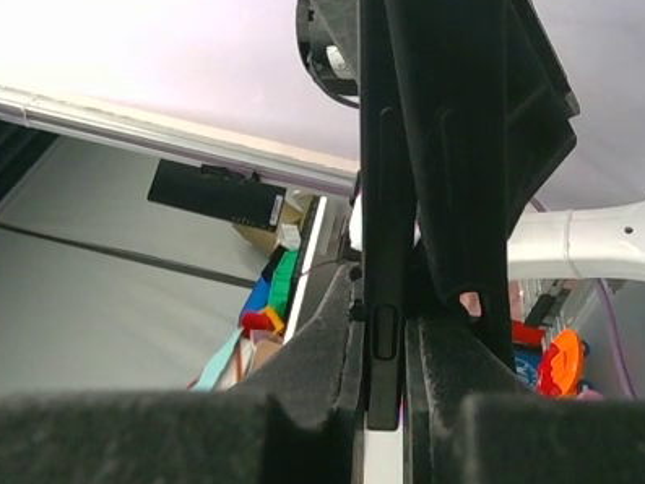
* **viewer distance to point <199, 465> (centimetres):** 3.4
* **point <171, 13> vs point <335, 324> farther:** point <171, 13>
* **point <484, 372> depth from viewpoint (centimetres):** 8.4
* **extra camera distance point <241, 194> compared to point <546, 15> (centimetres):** 34.8
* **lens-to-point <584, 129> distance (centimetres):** 75.8
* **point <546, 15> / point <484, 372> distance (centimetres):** 68.7
